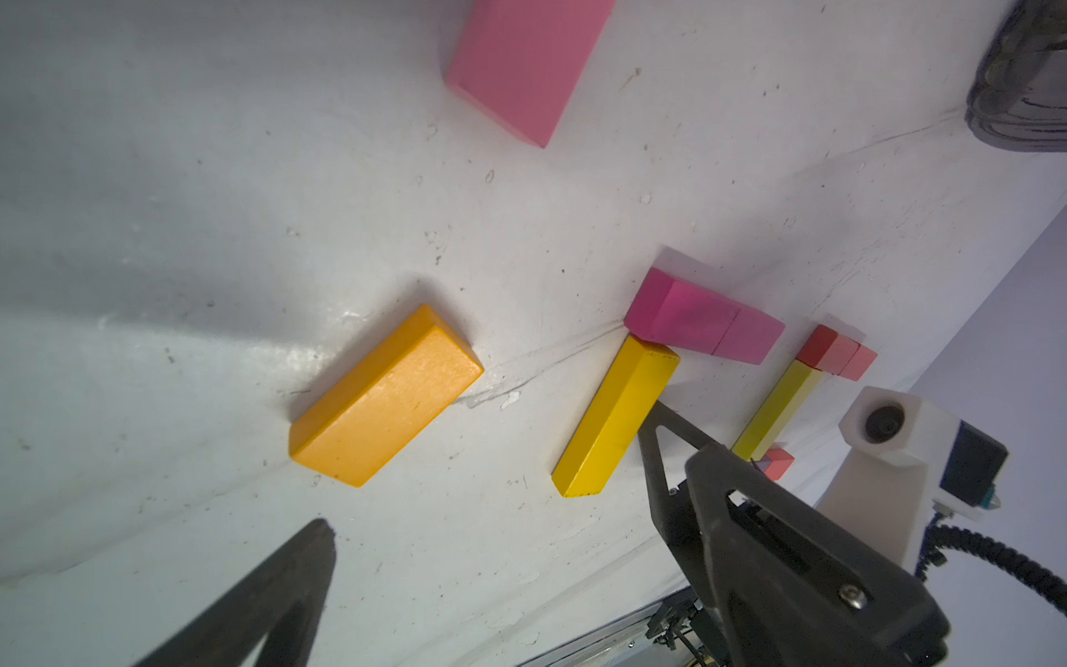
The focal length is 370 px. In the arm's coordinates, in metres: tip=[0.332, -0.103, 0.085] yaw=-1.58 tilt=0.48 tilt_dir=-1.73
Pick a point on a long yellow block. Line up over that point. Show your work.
Long yellow block: at (798, 383)
Going straight down, the gripper lands at: (458, 405)
Error right in the image ≈ 0.270 m
Error up in the image ≈ -0.093 m (measured in the arm's xy plane; from this camera angle, the point appears above the landing spot)
Image right, in the arm's axes = (cos(yaw), sin(yaw)) = (cos(-1.58), sin(-1.58)) = (-0.009, -1.000)
Image up, in the arm's axes = (-sin(yaw), cos(yaw)) = (1.000, -0.009)
Move = error right × image right + error up × image up = 0.270 × (-0.009, -1.000) + (-0.093) × (1.000, -0.009) = (-0.095, -0.269) m
Target = tip + move = (0.332, -0.103) + (-0.095, -0.269) = (0.237, -0.372) m
Distance to move = √((-0.095)² + (-0.269)²) = 0.285 m
Lined up to begin with (within 0.02 m)? 0.285 ≥ 0.02, so no
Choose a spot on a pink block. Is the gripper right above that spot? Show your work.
Pink block: at (528, 43)
Going straight down, the gripper lands at: (458, 405)
Error right in the image ≈ 0.026 m
Error up in the image ≈ 0.101 m
Image right, in the arm's axes = (cos(yaw), sin(yaw)) = (cos(-1.58), sin(-1.58)) = (-0.009, -1.000)
Image up, in the arm's axes = (-sin(yaw), cos(yaw)) = (1.000, -0.009)
Move = error right × image right + error up × image up = 0.026 × (-0.009, -1.000) + 0.101 × (1.000, -0.009) = (0.101, -0.027) m
Target = tip + move = (0.332, -0.103) + (0.101, -0.027) = (0.433, -0.130) m
Distance to move = √(0.101² + (-0.027)²) = 0.105 m
Lined up (within 0.02 m)? 0.105 ≥ 0.02, so no
